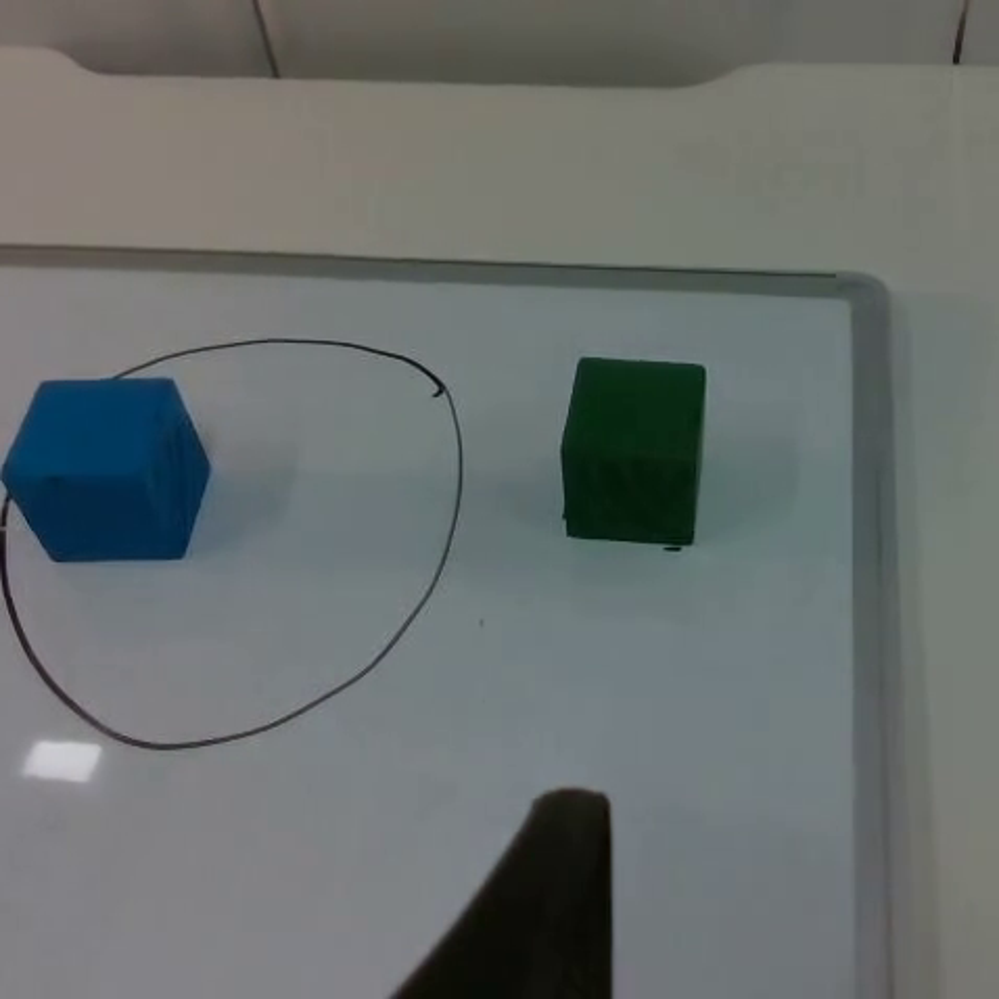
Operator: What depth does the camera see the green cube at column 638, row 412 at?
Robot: 46.1 centimetres
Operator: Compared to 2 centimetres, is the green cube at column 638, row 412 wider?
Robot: yes
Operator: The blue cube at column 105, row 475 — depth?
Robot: 44.4 centimetres
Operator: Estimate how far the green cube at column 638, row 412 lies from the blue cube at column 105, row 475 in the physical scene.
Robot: 18.6 centimetres
